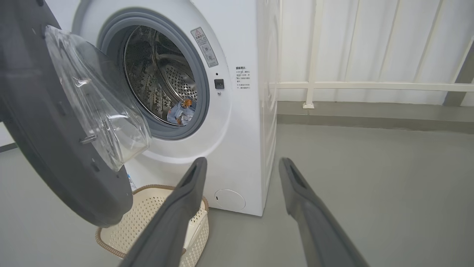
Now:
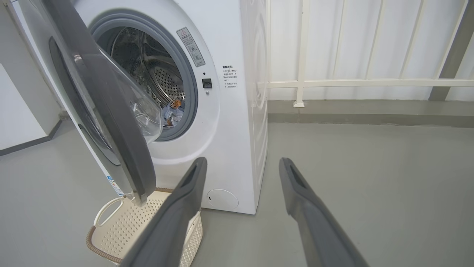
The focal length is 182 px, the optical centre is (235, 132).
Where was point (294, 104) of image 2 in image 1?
[304, 106]
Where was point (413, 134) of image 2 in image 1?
[426, 140]
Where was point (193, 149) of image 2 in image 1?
[201, 149]
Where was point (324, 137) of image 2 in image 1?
[333, 139]
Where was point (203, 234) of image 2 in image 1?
[209, 234]
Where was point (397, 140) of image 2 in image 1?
[409, 145]
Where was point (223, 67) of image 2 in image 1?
[236, 68]
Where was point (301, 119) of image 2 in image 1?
[310, 121]
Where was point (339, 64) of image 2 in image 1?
[351, 66]
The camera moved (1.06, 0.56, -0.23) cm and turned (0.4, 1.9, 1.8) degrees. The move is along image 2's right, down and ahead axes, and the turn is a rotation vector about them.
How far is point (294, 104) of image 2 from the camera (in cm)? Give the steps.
In image 1: (304, 106)
Lens distortion: small
With the camera's turn undone = (304, 106) rotated by (-0.4, -1.9, -1.8) degrees = (296, 106)
Shift in x = 296 - 294 = 2 px, too small to triangulate
Depth: about 118.6 cm
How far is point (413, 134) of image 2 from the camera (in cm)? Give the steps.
In image 1: (426, 140)
Lens distortion: too large to triangulate
Depth: about 92.7 cm
